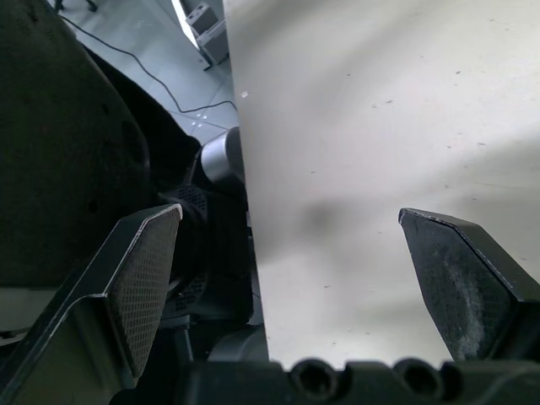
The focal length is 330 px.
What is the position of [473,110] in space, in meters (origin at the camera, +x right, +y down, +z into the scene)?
(0.095, -0.043, 0.152)

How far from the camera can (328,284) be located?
0.16 meters

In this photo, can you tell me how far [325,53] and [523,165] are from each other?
0.424 ft

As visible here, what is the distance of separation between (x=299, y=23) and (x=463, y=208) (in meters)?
0.17

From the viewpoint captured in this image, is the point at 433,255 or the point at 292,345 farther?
the point at 292,345

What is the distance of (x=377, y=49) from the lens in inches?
7.46

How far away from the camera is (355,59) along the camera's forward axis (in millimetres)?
195

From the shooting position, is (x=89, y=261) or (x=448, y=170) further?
(x=448, y=170)

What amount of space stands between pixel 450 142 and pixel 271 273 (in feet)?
0.36

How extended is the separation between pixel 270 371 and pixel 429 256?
0.196ft

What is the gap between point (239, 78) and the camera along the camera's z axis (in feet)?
0.80

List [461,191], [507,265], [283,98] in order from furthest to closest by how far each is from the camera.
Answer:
[283,98] → [461,191] → [507,265]

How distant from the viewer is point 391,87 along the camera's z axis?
17.7 centimetres

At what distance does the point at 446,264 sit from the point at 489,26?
0.486 ft

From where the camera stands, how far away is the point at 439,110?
16.0 centimetres

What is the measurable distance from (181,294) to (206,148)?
0.19m

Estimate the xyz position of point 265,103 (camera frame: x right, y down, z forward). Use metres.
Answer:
(-0.004, -0.067, 0.221)

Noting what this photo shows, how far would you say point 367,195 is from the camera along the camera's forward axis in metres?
0.16

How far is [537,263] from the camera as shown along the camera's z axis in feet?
0.39

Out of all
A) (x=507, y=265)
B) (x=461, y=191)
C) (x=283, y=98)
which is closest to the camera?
(x=507, y=265)

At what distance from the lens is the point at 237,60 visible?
0.820 ft

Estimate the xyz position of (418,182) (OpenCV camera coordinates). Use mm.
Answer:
(69, -9, 153)

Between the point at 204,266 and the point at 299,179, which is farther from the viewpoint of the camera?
the point at 204,266
